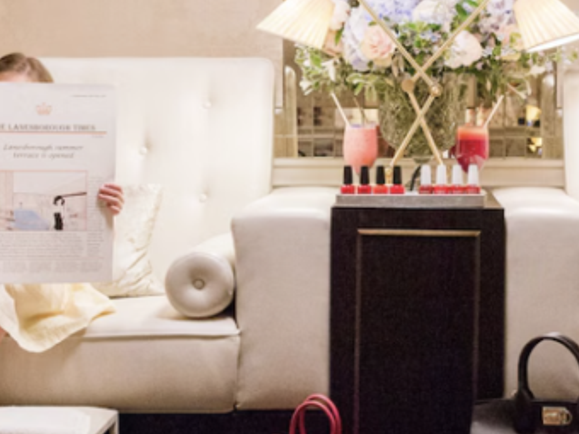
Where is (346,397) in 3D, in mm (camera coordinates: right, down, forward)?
(143, 438, 2875)

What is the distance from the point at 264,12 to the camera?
3.79 metres

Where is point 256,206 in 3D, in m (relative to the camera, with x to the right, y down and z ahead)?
(-0.08, -0.03, 2.97)

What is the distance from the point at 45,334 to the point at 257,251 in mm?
532

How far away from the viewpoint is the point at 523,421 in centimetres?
256

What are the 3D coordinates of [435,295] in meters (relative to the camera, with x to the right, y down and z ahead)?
(0.36, 0.19, 2.84)

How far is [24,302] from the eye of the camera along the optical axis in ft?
9.35

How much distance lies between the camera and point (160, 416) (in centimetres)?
301

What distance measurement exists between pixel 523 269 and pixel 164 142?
119cm

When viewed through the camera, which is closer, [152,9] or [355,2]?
[355,2]

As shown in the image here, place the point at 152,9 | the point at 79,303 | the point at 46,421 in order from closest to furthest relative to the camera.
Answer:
the point at 46,421 → the point at 79,303 → the point at 152,9

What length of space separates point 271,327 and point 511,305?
0.59 metres

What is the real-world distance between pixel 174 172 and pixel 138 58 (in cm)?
39

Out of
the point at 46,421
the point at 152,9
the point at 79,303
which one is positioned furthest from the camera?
the point at 152,9

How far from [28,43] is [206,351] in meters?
1.54

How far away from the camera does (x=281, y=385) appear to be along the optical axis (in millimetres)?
2879

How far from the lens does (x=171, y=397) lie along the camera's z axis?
9.37 feet

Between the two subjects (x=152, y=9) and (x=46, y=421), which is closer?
(x=46, y=421)

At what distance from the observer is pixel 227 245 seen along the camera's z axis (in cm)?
306

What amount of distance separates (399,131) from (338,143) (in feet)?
2.06

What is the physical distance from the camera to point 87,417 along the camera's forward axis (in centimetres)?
255

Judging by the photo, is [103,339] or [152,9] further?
[152,9]

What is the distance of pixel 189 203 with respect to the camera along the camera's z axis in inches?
135
